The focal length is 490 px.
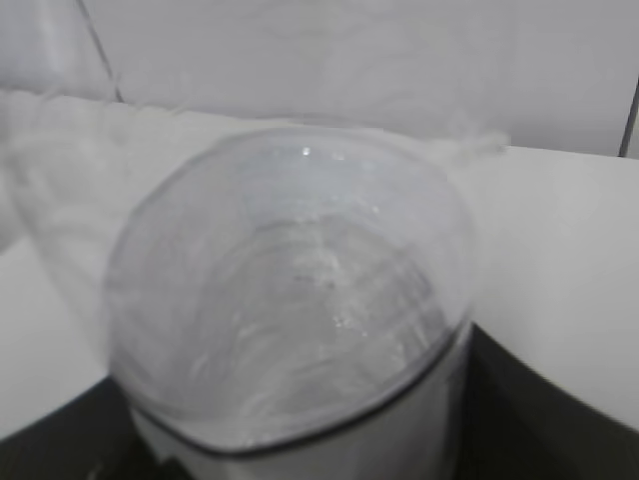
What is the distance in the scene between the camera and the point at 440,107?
13.34 inches

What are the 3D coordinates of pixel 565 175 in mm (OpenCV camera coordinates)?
(142, -27, 288)

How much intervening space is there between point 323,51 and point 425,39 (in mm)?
74

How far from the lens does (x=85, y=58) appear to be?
470 mm

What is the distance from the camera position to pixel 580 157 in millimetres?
297

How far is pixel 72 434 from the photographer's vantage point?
6.8cm

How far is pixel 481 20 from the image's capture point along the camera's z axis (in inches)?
11.65

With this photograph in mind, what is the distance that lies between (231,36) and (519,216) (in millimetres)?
252

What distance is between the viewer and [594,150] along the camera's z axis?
1.041 ft

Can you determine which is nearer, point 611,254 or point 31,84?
point 611,254

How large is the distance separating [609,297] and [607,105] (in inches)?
5.35

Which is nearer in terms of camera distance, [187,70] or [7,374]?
[7,374]

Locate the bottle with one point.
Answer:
[291, 291]

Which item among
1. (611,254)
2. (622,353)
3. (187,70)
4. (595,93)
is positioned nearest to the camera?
(622,353)

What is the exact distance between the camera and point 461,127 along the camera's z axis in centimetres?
33.9

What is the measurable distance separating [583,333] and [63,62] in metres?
0.51

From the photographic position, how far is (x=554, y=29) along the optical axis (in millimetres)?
283

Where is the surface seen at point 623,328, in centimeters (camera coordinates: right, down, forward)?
(12.6, 4.5, 20.7)
